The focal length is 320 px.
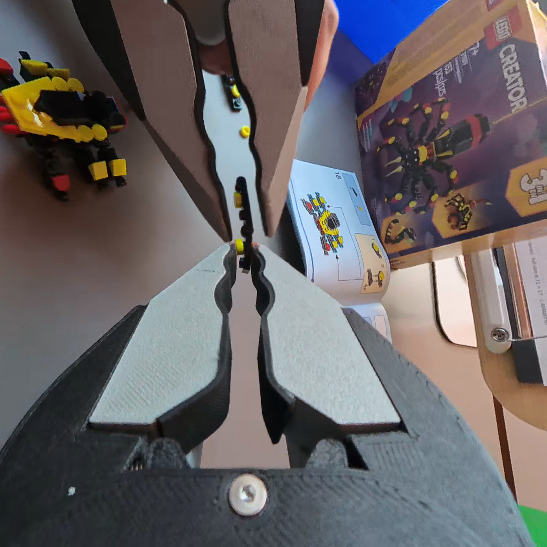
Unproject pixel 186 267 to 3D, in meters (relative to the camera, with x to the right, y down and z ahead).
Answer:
(-0.056, -0.004, 0.198)

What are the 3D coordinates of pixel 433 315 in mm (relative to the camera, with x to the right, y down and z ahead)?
(169, 45, 354)

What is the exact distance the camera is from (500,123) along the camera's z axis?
0.233 metres

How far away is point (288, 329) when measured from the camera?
0.290ft

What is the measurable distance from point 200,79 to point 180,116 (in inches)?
0.63

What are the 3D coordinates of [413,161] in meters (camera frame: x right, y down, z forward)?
(0.118, -0.095, 0.283)

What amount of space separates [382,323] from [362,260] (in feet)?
0.205

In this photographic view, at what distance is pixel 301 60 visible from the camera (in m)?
0.124

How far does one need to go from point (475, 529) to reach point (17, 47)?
0.262 metres

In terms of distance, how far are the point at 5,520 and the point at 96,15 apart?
5.95 inches

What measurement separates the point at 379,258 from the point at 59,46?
0.889ft

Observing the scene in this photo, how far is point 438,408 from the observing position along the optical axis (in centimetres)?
7.1

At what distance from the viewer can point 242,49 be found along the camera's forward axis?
0.120 meters

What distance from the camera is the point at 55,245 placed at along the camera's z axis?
0.156m

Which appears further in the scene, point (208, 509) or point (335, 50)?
point (335, 50)

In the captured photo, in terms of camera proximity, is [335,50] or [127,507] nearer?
[127,507]

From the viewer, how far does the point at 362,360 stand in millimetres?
81

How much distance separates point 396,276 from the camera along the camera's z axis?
33.0cm

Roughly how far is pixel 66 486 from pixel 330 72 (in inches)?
14.87

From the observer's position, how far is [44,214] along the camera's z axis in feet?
0.511
